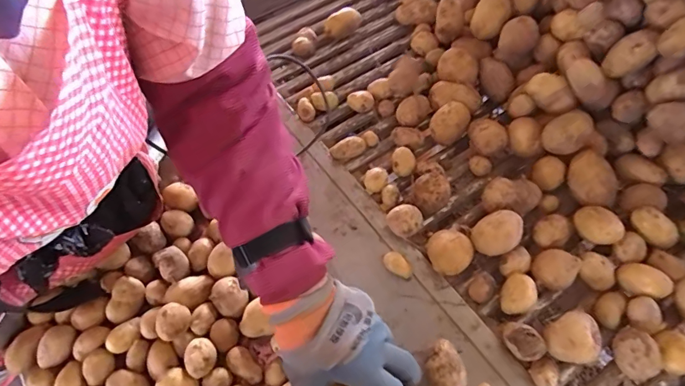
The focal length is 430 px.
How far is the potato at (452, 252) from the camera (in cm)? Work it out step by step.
Opposite edges: (426, 251), (474, 251)
True size ≈ 5.6 cm
Size in pixels = 474 − 426 = 48 px
Depth = focal length × true size / size in pixels = 430 × 5.6 / 48 = 50.2 cm
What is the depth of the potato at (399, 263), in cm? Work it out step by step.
Opposite edges: (385, 253), (410, 278)
True size ≈ 4.0 cm
Size in pixels = √((410 − 385)² + (278 − 253)²) = 35 px
Depth = focal length × true size / size in pixels = 430 × 4.0 / 35 = 49.1 cm
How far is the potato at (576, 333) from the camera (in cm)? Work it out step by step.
Opposite edges: (543, 336), (601, 336)
True size ≈ 5.9 cm
Size in pixels = 601 − 543 = 58 px
Depth = focal length × true size / size in pixels = 430 × 5.9 / 58 = 43.7 cm
